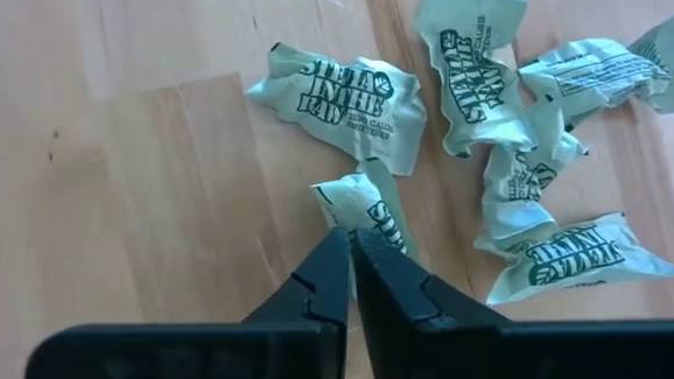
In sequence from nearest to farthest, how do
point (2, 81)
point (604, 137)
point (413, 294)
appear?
point (413, 294) < point (2, 81) < point (604, 137)

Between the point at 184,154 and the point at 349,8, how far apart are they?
6.7 cm

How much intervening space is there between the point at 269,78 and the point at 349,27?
0.031 m

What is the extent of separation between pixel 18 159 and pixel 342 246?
0.318 feet

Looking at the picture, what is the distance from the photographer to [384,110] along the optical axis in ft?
0.366

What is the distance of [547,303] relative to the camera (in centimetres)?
12.4

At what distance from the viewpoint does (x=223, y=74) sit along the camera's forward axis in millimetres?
113

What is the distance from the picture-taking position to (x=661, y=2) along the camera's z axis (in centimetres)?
13.0

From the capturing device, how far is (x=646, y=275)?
113 mm

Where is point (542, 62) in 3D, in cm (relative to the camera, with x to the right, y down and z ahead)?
(6.4, -4.0, 12.0)

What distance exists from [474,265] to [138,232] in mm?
102

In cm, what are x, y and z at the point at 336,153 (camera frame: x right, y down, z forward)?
(0.0, -1.1, 11.6)

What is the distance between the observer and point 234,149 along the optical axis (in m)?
0.113

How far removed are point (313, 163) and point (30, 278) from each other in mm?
88

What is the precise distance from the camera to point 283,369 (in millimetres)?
36

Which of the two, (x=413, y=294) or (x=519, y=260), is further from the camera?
(x=519, y=260)

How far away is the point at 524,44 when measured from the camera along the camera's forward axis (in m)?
0.124

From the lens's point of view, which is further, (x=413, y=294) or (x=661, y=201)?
(x=661, y=201)

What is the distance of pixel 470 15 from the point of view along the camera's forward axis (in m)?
0.113

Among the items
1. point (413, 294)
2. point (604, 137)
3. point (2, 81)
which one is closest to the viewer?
point (413, 294)

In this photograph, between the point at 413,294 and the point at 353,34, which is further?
the point at 353,34

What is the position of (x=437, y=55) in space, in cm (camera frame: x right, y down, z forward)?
(3.0, -4.0, 11.4)

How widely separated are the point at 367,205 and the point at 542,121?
0.183 feet
